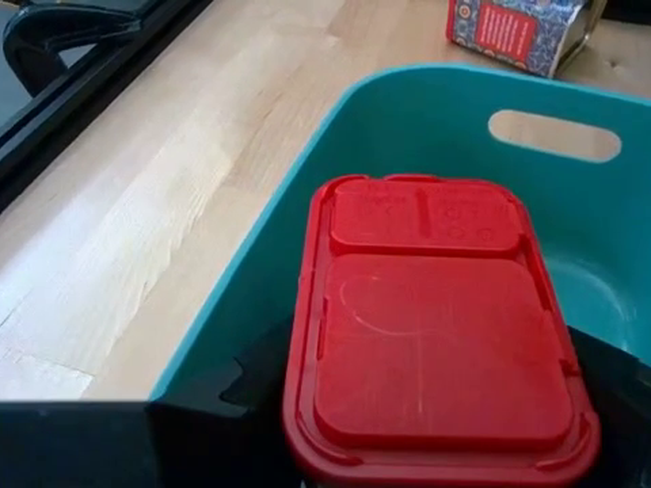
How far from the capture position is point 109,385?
0.604 feet

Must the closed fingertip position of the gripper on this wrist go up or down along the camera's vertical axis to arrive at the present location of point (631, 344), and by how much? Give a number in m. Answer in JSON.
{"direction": "down", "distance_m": 0.021}

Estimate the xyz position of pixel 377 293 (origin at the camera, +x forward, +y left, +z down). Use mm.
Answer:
(76, -9, 9)

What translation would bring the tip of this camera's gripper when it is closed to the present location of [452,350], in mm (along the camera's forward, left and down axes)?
(-40, 0, -3)

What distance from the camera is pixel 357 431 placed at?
0.060 metres

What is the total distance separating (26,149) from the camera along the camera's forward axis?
255 millimetres

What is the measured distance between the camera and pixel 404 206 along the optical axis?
0.296ft

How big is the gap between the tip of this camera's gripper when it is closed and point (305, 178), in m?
0.054

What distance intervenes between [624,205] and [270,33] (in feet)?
0.879

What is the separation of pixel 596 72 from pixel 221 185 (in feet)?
0.820

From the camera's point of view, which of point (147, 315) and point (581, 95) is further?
point (147, 315)

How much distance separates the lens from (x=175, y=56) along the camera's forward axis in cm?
31.9

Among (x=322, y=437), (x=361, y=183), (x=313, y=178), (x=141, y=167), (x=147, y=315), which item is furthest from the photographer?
(x=141, y=167)

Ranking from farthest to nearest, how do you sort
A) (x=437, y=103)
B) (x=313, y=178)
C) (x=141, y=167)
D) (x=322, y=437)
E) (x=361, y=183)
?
(x=141, y=167) > (x=437, y=103) > (x=313, y=178) > (x=361, y=183) > (x=322, y=437)

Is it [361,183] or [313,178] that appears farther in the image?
[313,178]

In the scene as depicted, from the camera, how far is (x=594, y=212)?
0.568ft

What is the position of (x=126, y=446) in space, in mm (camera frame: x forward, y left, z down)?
(36, 16, 16)

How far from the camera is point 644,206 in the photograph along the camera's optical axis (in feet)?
0.522

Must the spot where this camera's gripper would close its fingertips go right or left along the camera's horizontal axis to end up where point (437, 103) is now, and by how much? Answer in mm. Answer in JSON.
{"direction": "right", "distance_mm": 23}

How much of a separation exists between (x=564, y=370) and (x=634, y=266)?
143mm

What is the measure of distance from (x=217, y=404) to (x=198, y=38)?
0.331 m

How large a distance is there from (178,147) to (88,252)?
78 mm

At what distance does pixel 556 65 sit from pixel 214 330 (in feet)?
0.862

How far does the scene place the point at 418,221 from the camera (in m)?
0.087

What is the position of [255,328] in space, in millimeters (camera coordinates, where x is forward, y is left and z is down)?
(123, 19, 23)

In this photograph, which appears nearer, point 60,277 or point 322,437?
point 322,437

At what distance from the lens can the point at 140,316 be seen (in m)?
0.201
